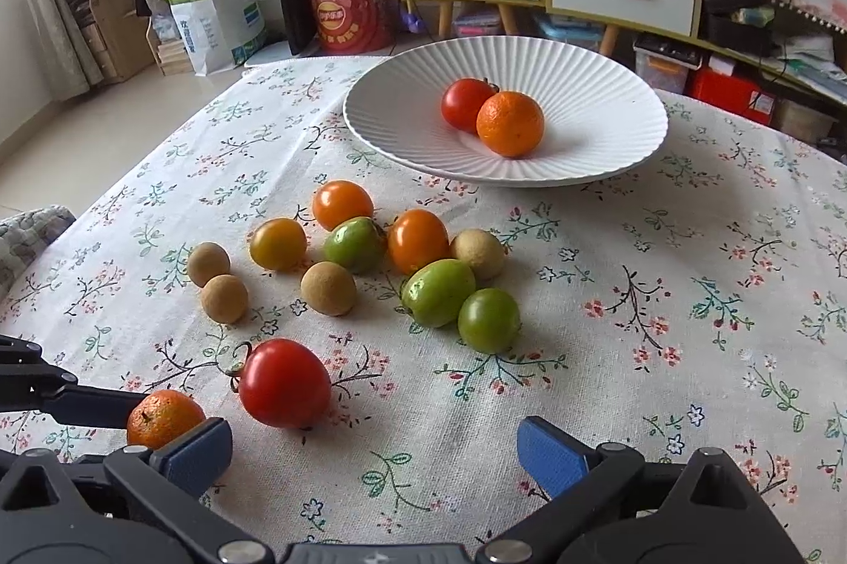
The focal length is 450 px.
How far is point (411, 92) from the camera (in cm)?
29.6
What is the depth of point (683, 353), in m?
0.17
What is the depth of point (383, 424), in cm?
18.1
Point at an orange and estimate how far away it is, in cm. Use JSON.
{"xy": [511, 124], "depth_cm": 23.7}
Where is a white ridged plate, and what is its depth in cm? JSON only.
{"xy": [605, 119], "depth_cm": 24.7}
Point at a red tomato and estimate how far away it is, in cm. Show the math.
Position in the image: (285, 384)
Edge pixels: (244, 364), (328, 406)
Size in the image = sqrt((328 - 244)**2 + (406 - 364)**2) = 94 px
True size ~ 3.7 cm
Depth = focal length * true size / size in the image = 450 * 3.7 / 94 = 17.7 cm
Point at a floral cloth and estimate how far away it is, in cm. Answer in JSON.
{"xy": [689, 294], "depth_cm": 18.7}
